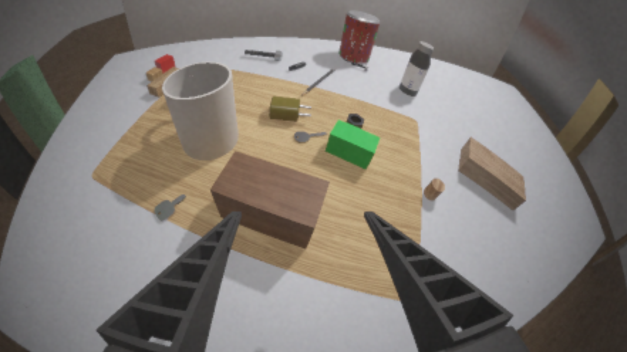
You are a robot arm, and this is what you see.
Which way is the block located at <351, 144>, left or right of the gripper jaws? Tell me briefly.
Pretty sure it's right.
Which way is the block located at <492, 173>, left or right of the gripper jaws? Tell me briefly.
Pretty sure it's right.
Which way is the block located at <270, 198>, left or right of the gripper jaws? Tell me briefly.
Pretty sure it's left.
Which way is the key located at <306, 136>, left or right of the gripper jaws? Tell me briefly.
Pretty sure it's right.
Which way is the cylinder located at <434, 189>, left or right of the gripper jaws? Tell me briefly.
Pretty sure it's right.
